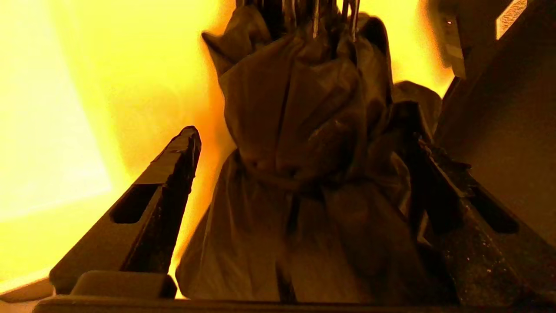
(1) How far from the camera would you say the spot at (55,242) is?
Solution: approx. 25.2 cm
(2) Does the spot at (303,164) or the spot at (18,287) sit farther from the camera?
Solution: the spot at (18,287)
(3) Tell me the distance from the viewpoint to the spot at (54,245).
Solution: approx. 25.2 cm
